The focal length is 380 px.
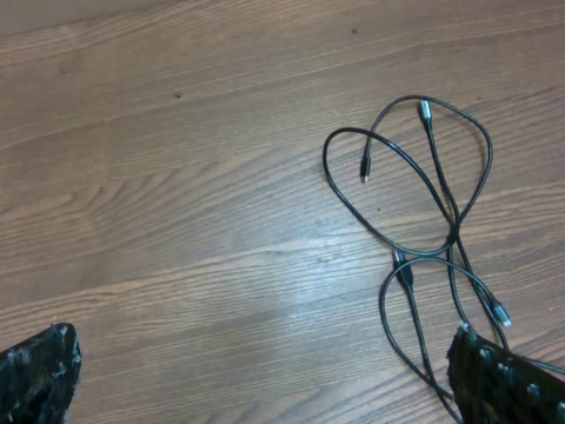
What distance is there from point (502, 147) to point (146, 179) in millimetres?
447

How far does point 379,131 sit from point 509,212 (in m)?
0.183

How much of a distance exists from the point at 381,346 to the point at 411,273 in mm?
89

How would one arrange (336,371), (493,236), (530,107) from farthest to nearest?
(530,107), (493,236), (336,371)

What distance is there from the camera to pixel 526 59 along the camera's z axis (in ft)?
1.705

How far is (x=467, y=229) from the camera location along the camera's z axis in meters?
0.459

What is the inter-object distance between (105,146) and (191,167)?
11.7cm

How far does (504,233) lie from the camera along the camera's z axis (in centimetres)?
45.8

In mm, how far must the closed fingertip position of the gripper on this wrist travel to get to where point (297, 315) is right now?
347

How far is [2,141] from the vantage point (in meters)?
0.486

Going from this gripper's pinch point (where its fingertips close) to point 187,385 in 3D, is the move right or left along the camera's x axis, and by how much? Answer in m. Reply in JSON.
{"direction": "left", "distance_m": 0.099}

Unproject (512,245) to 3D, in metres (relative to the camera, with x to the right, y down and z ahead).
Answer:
(0.270, 0.039, 0.454)

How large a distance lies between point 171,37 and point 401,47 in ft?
1.044

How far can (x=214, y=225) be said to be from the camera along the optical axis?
45.8 cm

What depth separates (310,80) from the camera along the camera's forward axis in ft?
1.672

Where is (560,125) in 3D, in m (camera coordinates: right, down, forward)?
(0.355, -0.110, 0.494)

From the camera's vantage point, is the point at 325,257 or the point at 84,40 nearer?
the point at 325,257

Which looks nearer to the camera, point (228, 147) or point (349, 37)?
point (228, 147)

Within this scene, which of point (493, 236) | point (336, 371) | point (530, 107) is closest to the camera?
point (336, 371)

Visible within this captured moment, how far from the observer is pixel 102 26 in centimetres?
53.1

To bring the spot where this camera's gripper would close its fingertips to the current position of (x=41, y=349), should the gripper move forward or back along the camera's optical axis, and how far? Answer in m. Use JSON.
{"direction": "back", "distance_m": 0.017}

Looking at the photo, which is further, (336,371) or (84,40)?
(84,40)

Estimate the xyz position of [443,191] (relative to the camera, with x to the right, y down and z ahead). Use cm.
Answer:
(19.5, -2.5, 47.1)

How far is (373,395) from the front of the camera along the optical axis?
411mm

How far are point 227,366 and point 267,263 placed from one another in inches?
4.80

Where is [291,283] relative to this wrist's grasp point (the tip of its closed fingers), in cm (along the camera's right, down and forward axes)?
(1.4, 4.8, 34.6)

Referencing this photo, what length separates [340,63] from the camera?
517mm
